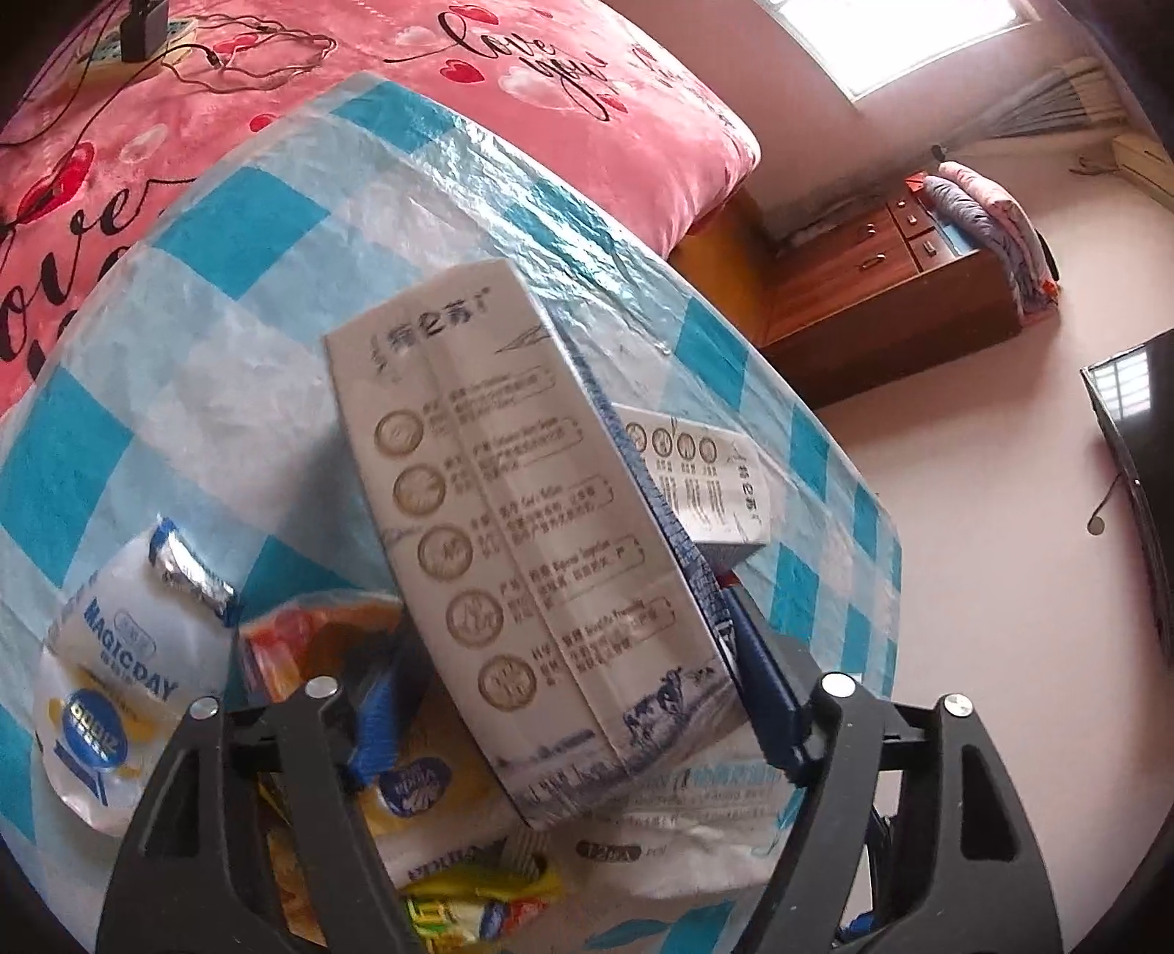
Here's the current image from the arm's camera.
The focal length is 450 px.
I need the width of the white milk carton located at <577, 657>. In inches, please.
Approximately 2.0 inches.
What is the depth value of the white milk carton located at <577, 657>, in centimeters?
7.9 centimeters.
